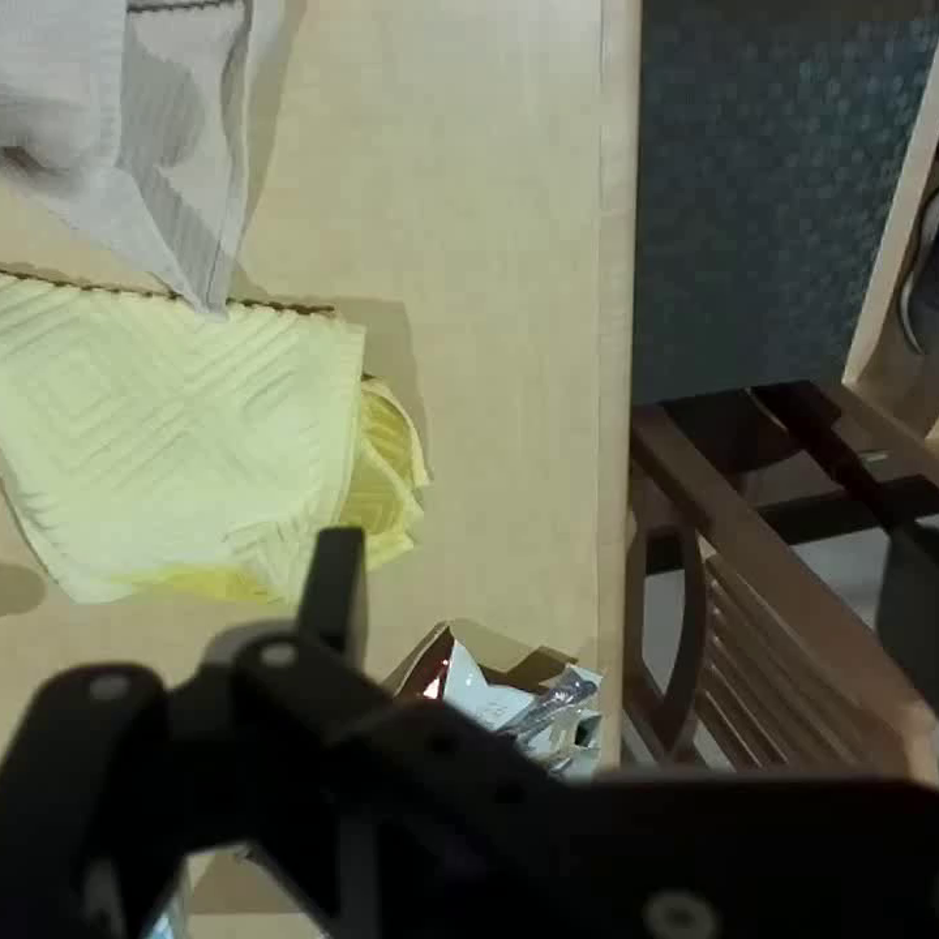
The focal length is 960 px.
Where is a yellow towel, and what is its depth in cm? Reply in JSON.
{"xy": [192, 438], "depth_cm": 51.0}
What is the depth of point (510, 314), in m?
0.566
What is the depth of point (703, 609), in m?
1.022
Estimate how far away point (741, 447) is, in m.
1.876
